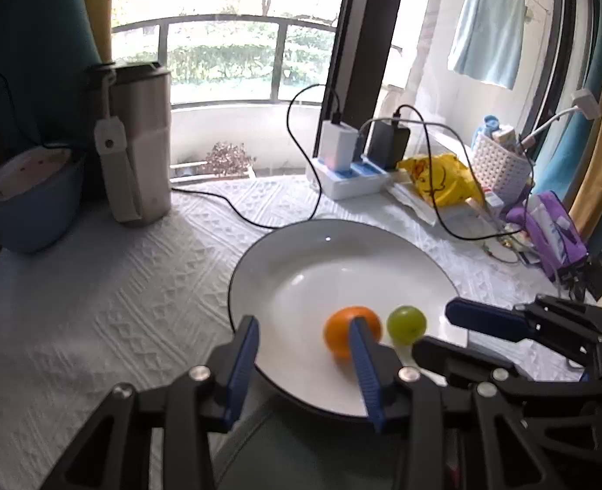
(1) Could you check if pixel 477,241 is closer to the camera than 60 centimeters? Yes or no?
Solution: yes
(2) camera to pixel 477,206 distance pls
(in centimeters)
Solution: 35.6 centimeters
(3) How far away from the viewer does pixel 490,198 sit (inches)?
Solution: 13.7 inches
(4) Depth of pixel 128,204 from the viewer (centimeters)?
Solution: 20.8 centimeters
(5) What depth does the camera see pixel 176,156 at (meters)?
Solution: 1.523 meters
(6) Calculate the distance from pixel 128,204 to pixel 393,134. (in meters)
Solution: 0.325 meters
